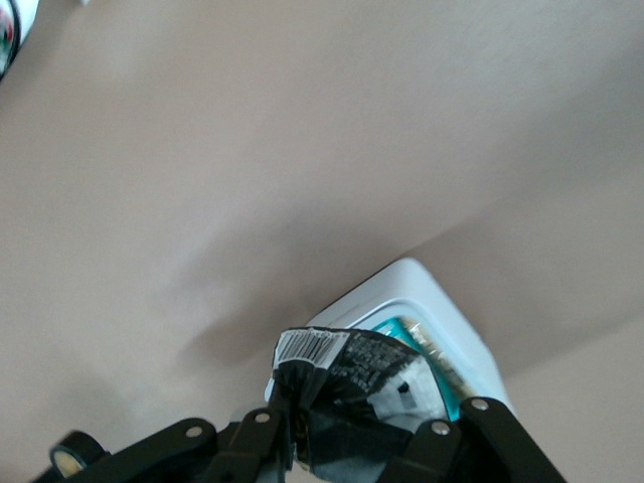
Operator: Please compute the straight-line distance between the surface at (539, 412) and the surface at (403, 462). Use cm. Round it. Digits only.
Robot: 38
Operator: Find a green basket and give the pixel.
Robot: can't see any green basket
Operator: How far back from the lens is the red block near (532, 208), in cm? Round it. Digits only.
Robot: no red block visible
Operator: Can you estimate how far the surface at (294, 453) is from the black packet near (352, 393), in cm? Round it. Digits only.
Robot: 4
Operator: Can you measure the surface at (524, 367) to the surface at (239, 451), in cm? Round it. Digits only.
Robot: 37
